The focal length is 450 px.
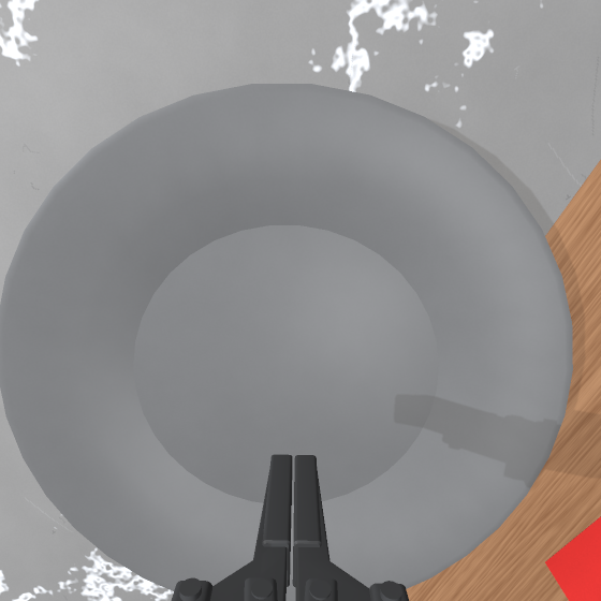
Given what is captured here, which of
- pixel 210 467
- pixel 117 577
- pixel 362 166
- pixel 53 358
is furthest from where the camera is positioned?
pixel 117 577

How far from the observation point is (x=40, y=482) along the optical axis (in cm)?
20.4

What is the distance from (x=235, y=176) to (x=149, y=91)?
1.89 inches

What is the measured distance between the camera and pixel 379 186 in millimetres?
176

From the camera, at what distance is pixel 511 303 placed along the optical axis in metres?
0.186

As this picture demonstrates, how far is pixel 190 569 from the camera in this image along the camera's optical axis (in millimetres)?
222

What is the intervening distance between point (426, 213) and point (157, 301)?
0.119 m

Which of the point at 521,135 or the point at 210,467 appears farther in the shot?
the point at 210,467

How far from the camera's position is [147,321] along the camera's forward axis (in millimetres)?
199

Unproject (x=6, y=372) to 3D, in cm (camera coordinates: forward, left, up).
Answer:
(19.0, 12.3, -3.0)

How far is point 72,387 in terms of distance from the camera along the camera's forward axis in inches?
7.84

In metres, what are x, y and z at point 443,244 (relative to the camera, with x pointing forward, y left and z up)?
(0.183, -0.058, 0.023)

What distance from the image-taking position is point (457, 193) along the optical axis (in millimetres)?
173

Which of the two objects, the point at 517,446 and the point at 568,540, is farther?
the point at 568,540

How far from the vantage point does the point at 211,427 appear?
21.4cm

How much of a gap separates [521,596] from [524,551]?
3.1 cm

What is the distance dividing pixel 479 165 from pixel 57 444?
212mm

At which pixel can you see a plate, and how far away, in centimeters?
(284, 335), 20.1 centimeters
